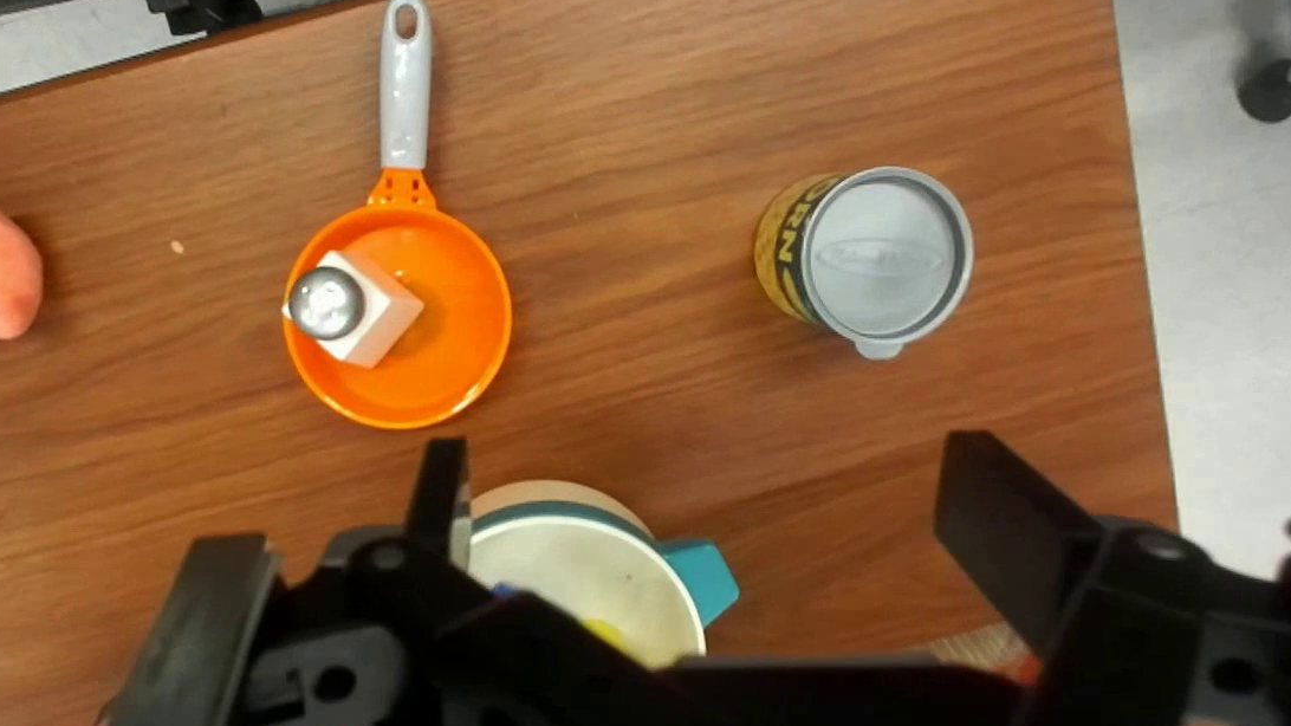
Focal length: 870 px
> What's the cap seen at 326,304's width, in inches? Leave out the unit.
1.0
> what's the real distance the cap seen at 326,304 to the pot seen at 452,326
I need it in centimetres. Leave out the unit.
8.1
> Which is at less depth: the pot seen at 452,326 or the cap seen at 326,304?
cap
